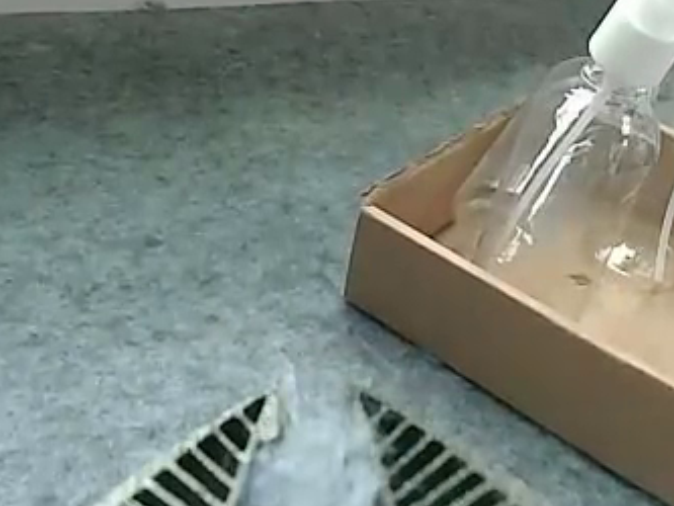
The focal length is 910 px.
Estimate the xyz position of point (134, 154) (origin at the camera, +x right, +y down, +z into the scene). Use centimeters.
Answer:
(-8.2, -4.0, 37.3)

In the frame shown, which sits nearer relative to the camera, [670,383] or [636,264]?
[670,383]

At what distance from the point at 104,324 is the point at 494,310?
0.408 feet

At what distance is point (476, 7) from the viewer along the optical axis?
1.840 ft

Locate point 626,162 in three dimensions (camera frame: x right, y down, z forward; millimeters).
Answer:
(94, -29, 298)

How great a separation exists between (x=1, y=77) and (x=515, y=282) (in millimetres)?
237

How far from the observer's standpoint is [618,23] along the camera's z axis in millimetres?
249

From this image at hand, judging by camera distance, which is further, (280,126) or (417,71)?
(417,71)

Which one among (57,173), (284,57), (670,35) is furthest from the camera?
(284,57)

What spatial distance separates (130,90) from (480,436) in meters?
0.23

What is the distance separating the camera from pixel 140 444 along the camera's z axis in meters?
0.26

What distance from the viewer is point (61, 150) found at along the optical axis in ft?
1.20

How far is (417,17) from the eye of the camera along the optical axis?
533 millimetres

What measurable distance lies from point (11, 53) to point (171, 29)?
3.25 inches

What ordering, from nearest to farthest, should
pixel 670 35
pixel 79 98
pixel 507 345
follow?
pixel 670 35 < pixel 507 345 < pixel 79 98

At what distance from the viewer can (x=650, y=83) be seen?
25.4 centimetres

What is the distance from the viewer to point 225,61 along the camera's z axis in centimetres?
44.9

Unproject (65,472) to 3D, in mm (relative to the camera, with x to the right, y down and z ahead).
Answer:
(-74, 60, 247)

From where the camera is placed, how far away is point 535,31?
549 mm

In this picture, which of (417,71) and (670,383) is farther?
(417,71)

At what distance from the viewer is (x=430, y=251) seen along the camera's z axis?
0.941 ft

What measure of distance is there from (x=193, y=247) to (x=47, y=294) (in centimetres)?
5.6

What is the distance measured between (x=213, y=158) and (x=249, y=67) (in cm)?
8.4
